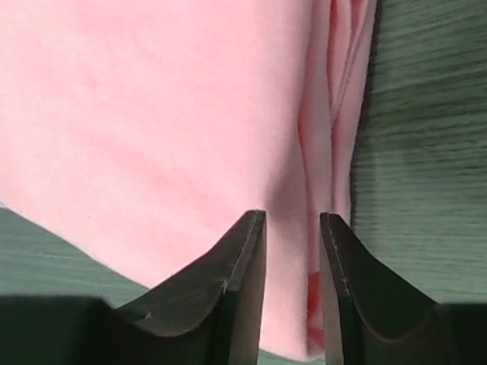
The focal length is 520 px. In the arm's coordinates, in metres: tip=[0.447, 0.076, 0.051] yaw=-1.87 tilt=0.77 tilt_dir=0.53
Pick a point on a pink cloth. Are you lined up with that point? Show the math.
Pink cloth: pixel (157, 3)
Spot straight below the gripper: (308, 208)
Gap right in the picture ≈ -0.057 m
Gap up in the picture ≈ 0.057 m
Picture right, in the arm's axes = (cos(yaw), sin(yaw)) = (cos(-1.87), sin(-1.87)) = (-0.295, -0.956)
Picture up, in the arm's axes = (-sin(yaw), cos(yaw)) = (0.956, -0.295)
Move = gap right · picture right + gap up · picture up = -0.057 · (-0.295, -0.956) + 0.057 · (0.956, -0.295) = (0.071, 0.038) m
Target = tip + move = (0.447, 0.076) + (0.071, 0.038) = (0.518, 0.114) m
Length of the move = √(0.071² + 0.038²) = 0.081 m
Lined up (within 0.02 m)? 0.081 ≥ 0.02, so no
